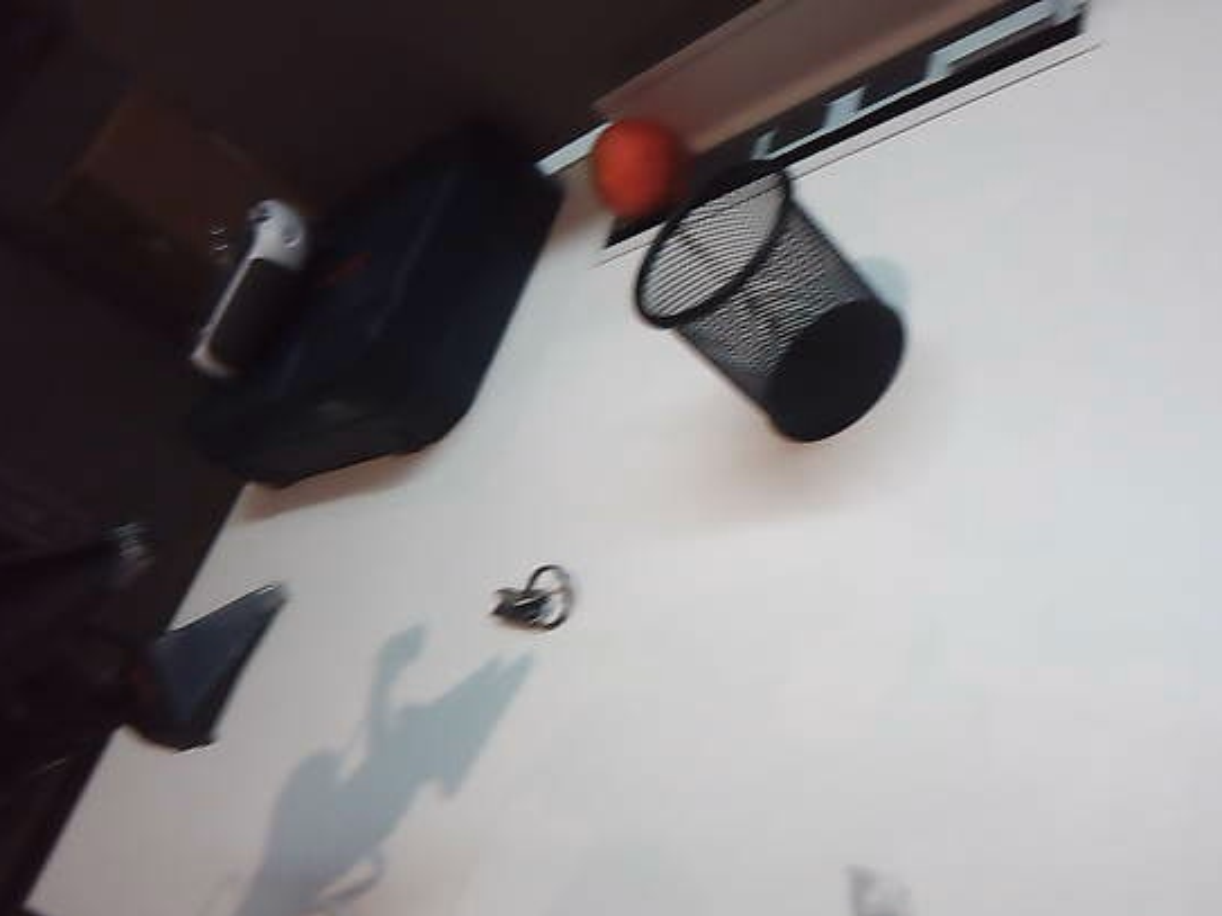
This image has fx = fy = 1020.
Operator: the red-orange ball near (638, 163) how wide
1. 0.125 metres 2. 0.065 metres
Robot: 2
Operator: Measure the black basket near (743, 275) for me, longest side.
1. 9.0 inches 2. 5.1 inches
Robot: 2
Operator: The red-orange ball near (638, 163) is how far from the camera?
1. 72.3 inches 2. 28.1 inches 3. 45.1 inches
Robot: 2
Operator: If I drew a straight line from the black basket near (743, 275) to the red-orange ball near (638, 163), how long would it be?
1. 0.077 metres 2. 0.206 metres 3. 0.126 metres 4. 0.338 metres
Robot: 4
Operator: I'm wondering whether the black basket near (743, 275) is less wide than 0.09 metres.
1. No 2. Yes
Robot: 2
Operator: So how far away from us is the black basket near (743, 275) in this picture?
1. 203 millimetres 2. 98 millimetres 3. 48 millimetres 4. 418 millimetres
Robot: 4
